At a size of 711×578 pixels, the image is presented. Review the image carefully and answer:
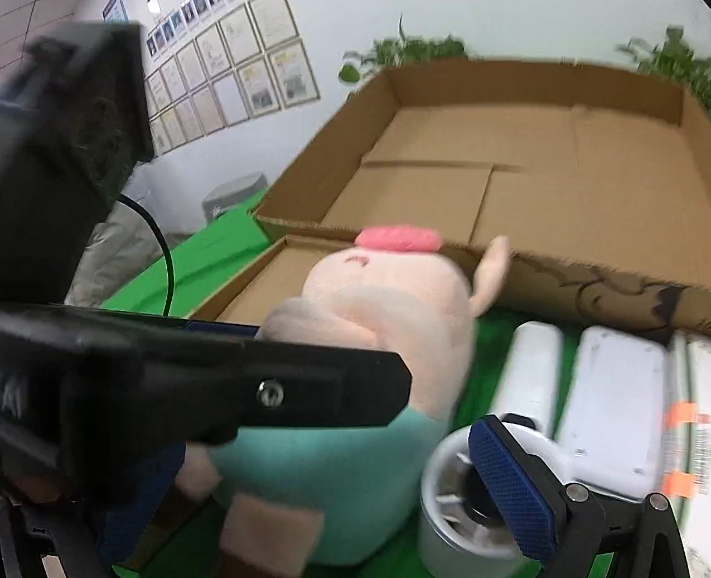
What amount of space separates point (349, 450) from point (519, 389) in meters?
0.11

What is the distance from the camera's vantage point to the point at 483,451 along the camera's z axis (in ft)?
0.31

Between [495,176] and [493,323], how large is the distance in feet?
0.54

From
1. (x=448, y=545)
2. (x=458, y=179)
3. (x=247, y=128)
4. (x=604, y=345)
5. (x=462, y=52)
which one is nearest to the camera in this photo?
(x=448, y=545)

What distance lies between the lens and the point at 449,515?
0.10m

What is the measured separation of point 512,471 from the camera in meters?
0.08

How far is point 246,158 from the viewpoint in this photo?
192.7 centimetres

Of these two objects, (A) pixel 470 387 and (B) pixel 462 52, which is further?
(B) pixel 462 52

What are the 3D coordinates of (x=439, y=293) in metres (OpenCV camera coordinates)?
(0.035, 0.001, 0.139)

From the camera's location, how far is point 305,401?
0.07 m

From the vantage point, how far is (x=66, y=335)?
0.132 feet

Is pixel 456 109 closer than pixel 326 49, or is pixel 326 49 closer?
pixel 456 109

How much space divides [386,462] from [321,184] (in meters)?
0.30

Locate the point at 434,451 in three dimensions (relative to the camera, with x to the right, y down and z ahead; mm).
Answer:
(31, 60, 117)

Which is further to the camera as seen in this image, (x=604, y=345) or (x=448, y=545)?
(x=604, y=345)

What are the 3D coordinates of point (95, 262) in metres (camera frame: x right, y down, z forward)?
(-0.992, -0.125, 1.046)

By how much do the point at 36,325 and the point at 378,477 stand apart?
0.344 feet

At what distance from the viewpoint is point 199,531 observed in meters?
0.15

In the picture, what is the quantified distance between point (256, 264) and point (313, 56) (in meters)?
1.45

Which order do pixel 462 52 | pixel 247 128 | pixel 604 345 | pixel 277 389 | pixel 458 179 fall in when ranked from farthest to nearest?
pixel 247 128 → pixel 462 52 → pixel 458 179 → pixel 604 345 → pixel 277 389

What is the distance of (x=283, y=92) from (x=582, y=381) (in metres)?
1.74

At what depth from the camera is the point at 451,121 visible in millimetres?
408

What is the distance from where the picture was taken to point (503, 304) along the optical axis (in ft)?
0.76
